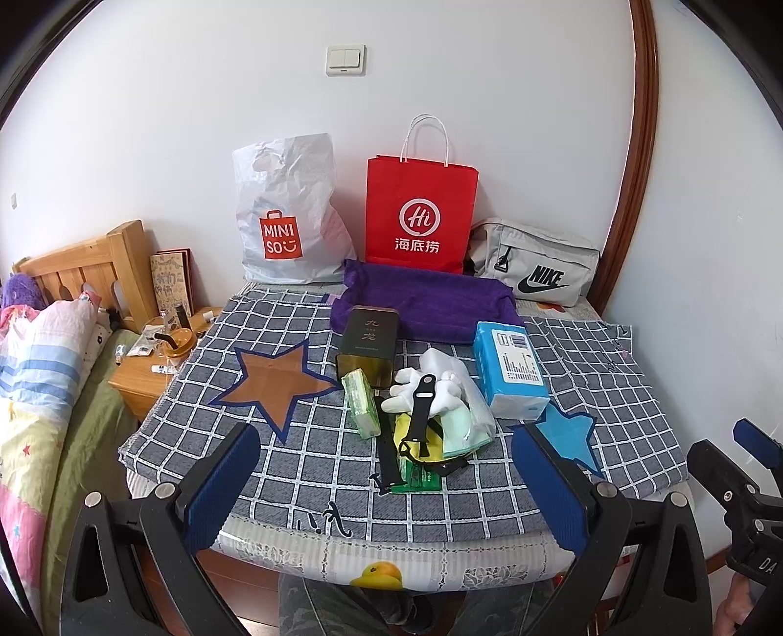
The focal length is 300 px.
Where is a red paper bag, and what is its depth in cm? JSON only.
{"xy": [420, 216], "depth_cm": 59.3}
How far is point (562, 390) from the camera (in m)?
0.446
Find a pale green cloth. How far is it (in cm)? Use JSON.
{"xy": [458, 435], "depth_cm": 33.7}
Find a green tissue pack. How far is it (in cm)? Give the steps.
Location: (360, 401)
Opposite edges: (353, 370), (370, 438)
Span in the image = sqrt((370 - 353)**2 + (438 - 370)**2) = 70 px
Real span ~ 8.8 cm
Distance from the camera = focal length * real span / span in the image = 300 * 8.8 / 70 = 37.7 cm
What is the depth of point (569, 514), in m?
0.063
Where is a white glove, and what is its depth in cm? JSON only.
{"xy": [441, 387], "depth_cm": 35.3}
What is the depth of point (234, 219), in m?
0.705
